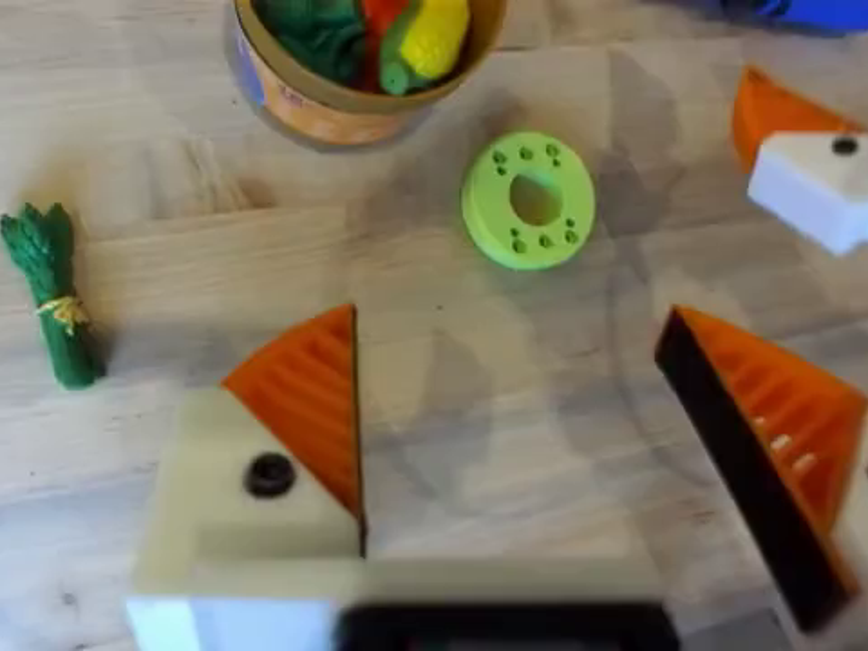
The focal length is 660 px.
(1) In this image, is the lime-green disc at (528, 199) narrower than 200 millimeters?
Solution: yes
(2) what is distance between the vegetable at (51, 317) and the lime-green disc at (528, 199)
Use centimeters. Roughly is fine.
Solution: 30 centimeters
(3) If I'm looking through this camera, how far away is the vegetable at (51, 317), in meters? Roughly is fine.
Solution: Looks like 0.35 meters.
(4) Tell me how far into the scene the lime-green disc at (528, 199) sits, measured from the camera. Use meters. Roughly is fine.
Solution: 0.44 meters, roughly.
